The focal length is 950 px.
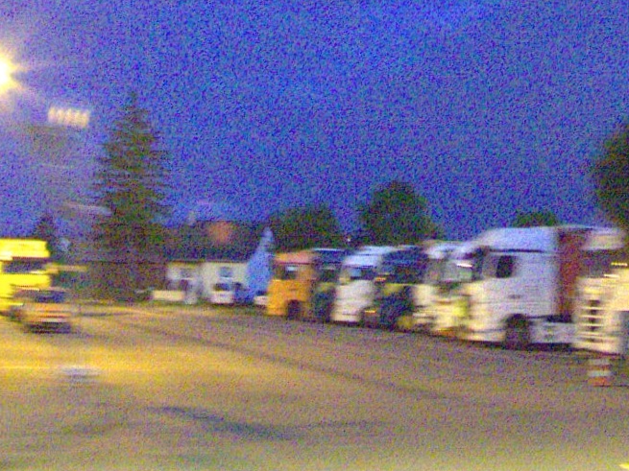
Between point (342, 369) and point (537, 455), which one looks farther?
point (342, 369)

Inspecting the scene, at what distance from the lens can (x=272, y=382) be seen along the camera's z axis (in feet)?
58.4

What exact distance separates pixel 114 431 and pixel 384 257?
1229 inches

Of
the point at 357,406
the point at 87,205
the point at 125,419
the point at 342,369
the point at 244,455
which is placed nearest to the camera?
the point at 244,455

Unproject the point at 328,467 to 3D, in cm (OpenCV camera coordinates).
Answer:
(15, 220, 922)

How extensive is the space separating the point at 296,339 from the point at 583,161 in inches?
584

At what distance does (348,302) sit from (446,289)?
11.8 meters

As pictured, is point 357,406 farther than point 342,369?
No

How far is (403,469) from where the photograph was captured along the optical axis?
30.1ft

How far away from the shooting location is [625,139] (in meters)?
20.8

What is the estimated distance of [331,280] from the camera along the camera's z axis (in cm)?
4953

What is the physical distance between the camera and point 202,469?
903 centimetres

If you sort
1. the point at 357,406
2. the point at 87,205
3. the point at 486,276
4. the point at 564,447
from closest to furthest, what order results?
the point at 564,447, the point at 357,406, the point at 87,205, the point at 486,276

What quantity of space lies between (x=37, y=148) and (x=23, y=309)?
22.8 meters

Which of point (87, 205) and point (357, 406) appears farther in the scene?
point (87, 205)

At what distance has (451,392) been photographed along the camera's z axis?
1671 cm

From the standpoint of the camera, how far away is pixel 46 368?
58.3 ft

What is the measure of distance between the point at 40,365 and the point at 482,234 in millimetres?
16753

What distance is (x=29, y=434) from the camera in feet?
34.8

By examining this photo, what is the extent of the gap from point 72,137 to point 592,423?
349 inches

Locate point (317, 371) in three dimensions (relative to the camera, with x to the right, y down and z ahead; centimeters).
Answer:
(9, 278, 2001)

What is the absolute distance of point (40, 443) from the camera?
10.2 metres

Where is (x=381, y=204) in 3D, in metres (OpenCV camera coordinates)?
(4.51, -1.90, 62.29)
